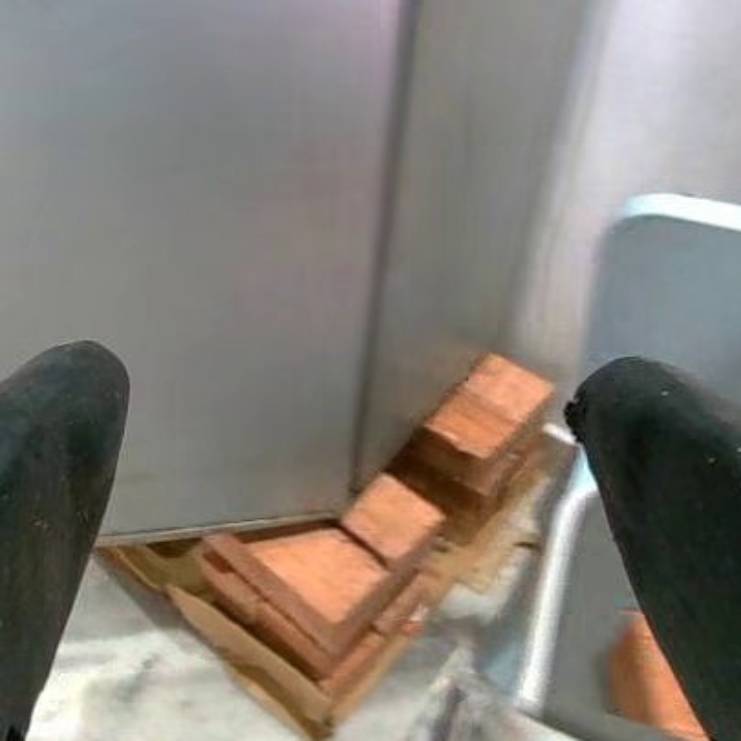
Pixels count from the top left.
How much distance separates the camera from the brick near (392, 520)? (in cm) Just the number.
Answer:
80.8
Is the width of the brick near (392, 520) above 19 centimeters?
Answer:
No.
